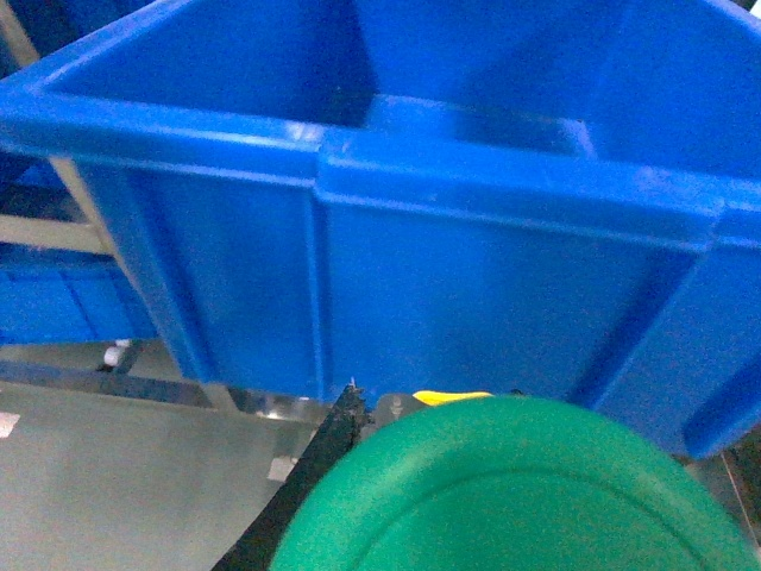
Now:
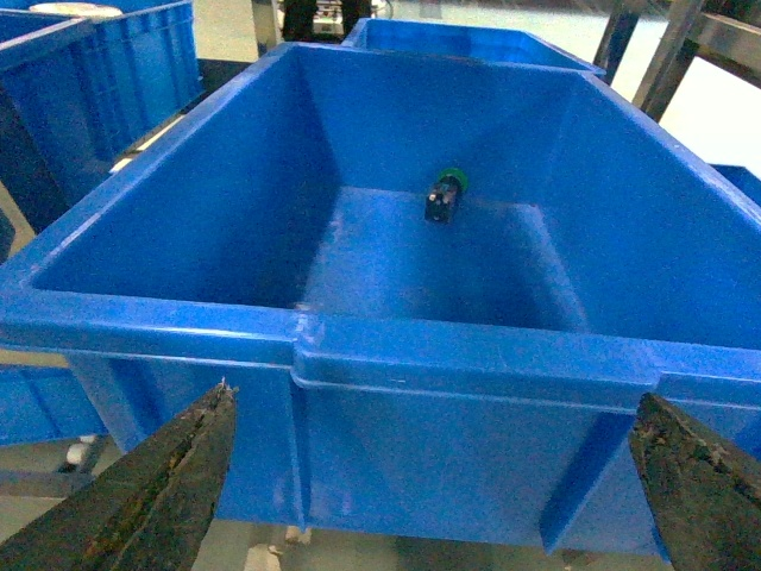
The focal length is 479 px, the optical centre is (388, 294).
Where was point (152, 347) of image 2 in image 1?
[168, 156]
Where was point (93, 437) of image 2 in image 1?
[128, 341]
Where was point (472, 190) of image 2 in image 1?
[514, 103]
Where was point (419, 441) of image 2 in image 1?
[445, 295]
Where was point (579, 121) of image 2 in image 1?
[642, 17]
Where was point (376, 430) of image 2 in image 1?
[401, 278]
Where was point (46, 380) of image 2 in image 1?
[83, 281]
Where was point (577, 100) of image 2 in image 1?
out of view
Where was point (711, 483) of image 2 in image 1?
on the gripper
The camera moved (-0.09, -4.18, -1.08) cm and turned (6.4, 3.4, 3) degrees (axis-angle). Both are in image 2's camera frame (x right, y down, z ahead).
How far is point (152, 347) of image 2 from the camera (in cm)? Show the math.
In image 1: (168, 156)
Lens distortion: small
With the camera's turn undone = (168, 156) rotated by (-6.4, -3.4, -3) degrees = (133, 222)
Parallax in y = 222 − 347 = -125 px
Pixels from centre = 222 − 294 = -72 px
Depth = (focal length × move down − pixels from centre × move ahead) / parallax = (479 × (-4.18) − (-72) × (-1.08)) / (-125) = (-2002.22 − 77.76) / (-125) = -2079.98 / (-125) = 16.6 cm
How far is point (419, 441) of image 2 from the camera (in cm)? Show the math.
In image 1: (445, 295)
Lens distortion: small
With the camera's turn undone = (445, 295) rotated by (-6.4, -3.4, -3) degrees = (418, 346)
Parallax in y = 346 − 441 = -95 px
Pixels from centre = 346 − 294 = 52 px
Depth = (focal length × move down − pixels from centre × move ahead) / parallax = (479 × (-4.18) − 52 × (-1.08)) / (-95) = (-2002.22 − (-56.16)) / (-95) = -1946.06 / (-95) = 20.5 cm
